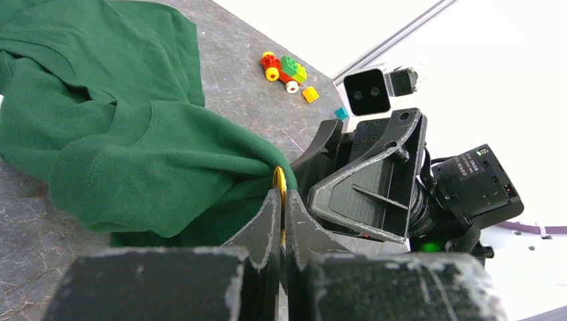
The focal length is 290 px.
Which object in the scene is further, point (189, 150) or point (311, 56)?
point (311, 56)

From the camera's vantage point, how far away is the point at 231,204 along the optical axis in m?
0.187

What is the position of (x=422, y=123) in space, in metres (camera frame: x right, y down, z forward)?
(0.101, -0.029, 0.216)

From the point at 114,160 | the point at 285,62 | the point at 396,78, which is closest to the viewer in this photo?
the point at 114,160

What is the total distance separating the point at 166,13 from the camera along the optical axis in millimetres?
422

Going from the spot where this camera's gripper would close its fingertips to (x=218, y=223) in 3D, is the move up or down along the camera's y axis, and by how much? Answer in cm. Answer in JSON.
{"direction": "down", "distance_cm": 2.2}

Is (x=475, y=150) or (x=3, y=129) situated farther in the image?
(x=475, y=150)

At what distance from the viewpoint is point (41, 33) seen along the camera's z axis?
247 mm

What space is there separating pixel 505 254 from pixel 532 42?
0.499m

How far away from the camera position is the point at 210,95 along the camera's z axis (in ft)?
1.437

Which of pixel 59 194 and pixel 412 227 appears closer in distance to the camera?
pixel 59 194

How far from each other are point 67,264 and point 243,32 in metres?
0.544

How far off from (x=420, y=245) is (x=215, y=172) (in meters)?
0.240

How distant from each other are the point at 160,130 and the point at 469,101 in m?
0.797

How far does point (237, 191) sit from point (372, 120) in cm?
14.0

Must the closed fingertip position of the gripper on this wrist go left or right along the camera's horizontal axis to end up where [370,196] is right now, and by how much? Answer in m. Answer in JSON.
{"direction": "right", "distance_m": 0.055}

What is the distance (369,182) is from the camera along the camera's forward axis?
0.625ft

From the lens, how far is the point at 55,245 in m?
0.215

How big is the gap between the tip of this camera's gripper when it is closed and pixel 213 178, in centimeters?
4.8

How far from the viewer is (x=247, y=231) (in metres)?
0.092

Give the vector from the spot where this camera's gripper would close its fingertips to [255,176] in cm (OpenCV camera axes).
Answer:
(-1.8, -0.9, 3.1)

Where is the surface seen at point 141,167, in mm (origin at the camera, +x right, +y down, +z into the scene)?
(-77, 3, 150)

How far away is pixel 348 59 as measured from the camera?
36.43 inches

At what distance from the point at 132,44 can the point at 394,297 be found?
0.381 m

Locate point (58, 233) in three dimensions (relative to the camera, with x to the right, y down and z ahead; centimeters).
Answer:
(-17.7, 5.6, 22.0)

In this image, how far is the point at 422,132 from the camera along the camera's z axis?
0.216 m

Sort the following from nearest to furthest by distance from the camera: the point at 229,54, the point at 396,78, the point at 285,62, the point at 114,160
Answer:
the point at 114,160 < the point at 396,78 < the point at 229,54 < the point at 285,62
